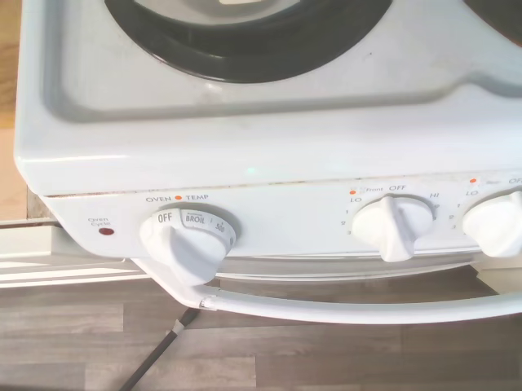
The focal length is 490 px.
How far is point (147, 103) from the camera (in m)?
0.280
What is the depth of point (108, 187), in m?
0.286
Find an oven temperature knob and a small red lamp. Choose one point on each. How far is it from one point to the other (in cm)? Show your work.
Oven temperature knob: pixel (185, 241), depth ≈ 29.7 cm
Small red lamp: pixel (106, 231), depth ≈ 32.5 cm
Gap in the image plane ≈ 5.7 cm
Depth gap = 32.5 − 29.7 = 2.8 cm
Distance = √(gap in the image plane² + depth gap²) = √(5.7² + 2.8²) = 6.4 cm
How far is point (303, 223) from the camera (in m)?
0.322
